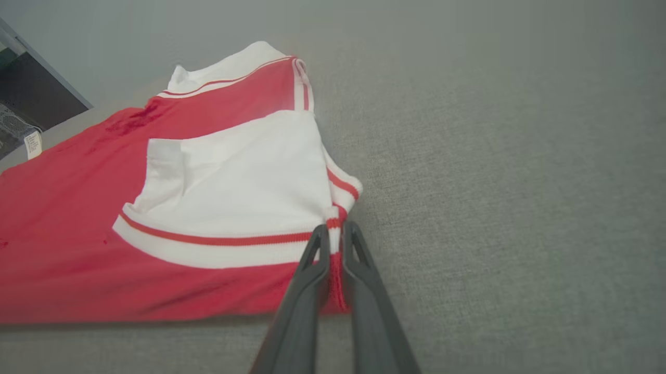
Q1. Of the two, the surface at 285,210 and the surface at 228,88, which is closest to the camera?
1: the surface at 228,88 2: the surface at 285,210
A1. 2

